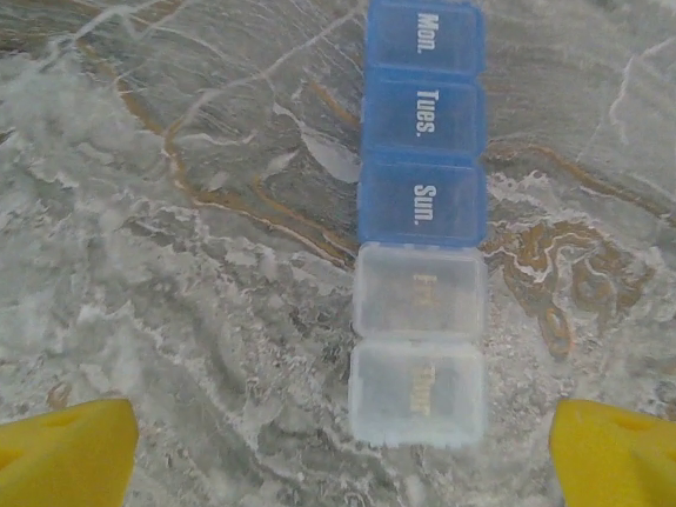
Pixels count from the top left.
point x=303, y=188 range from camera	16.5 centimetres
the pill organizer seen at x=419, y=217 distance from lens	14.1 centimetres
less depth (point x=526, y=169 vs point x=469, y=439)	Point x=469, y=439
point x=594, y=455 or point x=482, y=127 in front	Point x=594, y=455
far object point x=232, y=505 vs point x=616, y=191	Point x=616, y=191
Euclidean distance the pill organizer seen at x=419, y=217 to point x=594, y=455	8.0 centimetres
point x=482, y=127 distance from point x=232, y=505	14.4 centimetres
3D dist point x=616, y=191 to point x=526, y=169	3.6 centimetres
